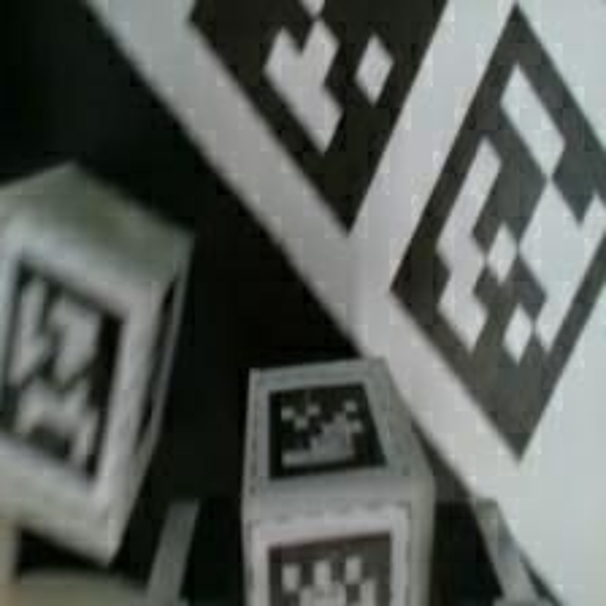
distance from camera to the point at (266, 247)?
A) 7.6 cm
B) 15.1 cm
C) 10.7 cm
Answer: C)
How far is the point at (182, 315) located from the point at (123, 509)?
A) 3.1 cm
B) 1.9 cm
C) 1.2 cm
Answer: A)
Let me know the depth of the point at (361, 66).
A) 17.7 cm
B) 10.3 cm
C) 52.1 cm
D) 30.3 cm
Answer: B)
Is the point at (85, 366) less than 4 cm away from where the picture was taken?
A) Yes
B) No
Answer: B)
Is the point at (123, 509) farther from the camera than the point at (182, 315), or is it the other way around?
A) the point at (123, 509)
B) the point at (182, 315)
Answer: B)
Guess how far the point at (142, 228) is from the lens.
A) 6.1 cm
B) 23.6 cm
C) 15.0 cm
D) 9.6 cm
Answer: D)
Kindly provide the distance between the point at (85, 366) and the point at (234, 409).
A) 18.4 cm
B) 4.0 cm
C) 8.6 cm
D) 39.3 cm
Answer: B)
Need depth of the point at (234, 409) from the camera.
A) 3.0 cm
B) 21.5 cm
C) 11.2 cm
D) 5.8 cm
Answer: C)
